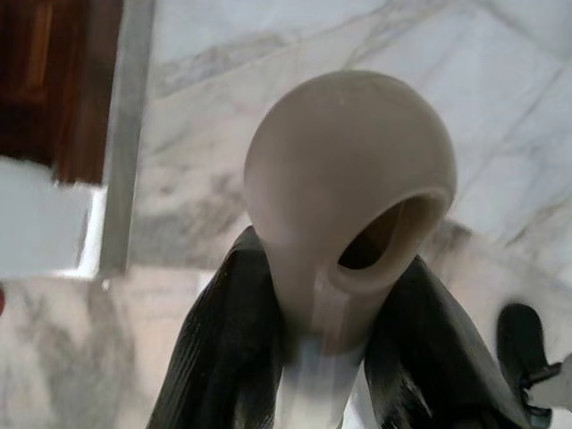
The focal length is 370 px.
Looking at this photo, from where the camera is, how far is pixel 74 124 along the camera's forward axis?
53.6cm

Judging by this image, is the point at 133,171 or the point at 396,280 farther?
the point at 133,171

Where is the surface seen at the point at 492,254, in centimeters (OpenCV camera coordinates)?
(35.0, 7.5, 62.3)

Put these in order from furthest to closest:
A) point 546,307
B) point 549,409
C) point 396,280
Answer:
point 546,307, point 549,409, point 396,280

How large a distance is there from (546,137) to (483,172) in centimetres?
12.4

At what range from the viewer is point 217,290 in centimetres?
6.1

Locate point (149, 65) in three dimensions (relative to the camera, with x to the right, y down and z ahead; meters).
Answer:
(-0.279, -0.288, 0.719)

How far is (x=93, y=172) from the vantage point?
0.582 m

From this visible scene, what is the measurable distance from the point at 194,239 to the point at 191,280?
0.245ft

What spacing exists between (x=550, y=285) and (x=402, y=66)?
459mm

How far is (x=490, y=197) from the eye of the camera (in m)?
0.632

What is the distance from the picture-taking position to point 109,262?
635 millimetres

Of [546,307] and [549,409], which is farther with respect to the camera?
[546,307]

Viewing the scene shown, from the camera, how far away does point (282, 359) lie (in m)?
0.070

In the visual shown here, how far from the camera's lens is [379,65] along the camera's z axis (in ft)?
2.202

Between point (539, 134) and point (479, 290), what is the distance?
0.293 m

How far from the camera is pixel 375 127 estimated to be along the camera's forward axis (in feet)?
0.226

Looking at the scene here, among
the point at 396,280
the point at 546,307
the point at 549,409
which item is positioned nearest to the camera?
the point at 396,280

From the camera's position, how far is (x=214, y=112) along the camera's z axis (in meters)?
0.697

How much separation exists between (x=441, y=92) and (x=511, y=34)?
164mm

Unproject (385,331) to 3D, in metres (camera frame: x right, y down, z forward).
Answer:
(0.017, 0.022, 0.065)

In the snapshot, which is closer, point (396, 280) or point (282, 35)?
point (396, 280)

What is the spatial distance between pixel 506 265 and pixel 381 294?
0.665 metres
